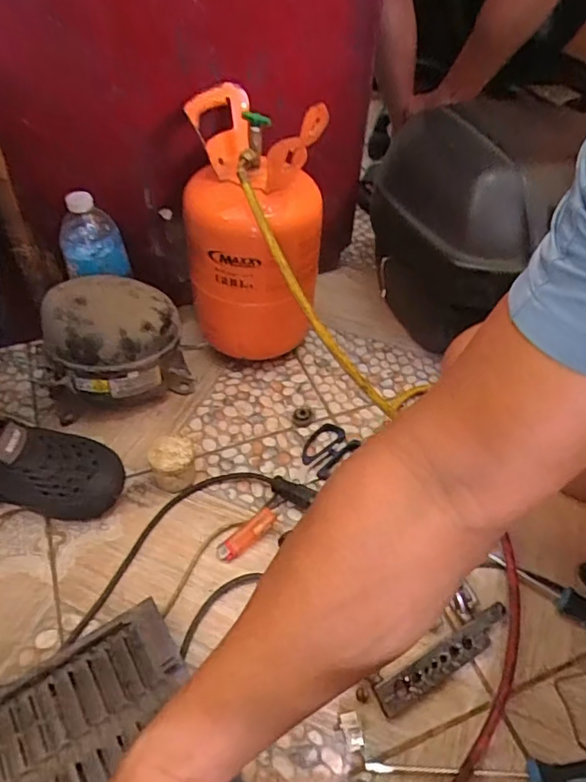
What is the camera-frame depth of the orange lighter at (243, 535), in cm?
65.6
